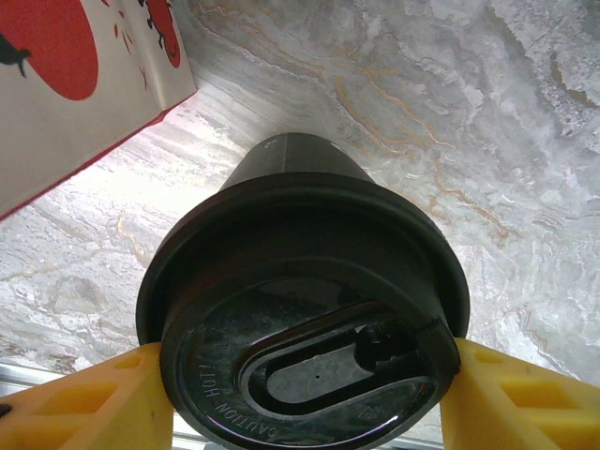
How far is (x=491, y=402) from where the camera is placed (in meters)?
0.064

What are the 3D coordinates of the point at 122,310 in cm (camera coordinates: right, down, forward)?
(-11.5, 5.5, 23.4)

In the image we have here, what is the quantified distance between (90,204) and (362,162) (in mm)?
151

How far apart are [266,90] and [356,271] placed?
132 mm

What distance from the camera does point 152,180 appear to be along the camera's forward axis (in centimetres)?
19.6

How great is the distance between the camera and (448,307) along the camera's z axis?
0.098 meters

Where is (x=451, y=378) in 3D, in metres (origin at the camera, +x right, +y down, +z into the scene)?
(0.033, 0.034, 0.081)

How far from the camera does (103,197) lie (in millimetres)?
199

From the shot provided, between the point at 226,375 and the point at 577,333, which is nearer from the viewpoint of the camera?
the point at 226,375

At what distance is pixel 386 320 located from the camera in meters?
0.078

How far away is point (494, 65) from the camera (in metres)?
0.175

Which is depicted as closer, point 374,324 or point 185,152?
point 374,324

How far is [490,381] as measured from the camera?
2.75 inches

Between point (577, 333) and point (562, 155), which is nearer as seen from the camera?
point (562, 155)

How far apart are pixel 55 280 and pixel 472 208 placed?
0.830 feet

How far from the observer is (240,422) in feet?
0.306

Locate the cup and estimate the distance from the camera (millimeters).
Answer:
(295, 159), 111 millimeters

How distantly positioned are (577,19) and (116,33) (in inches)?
7.68
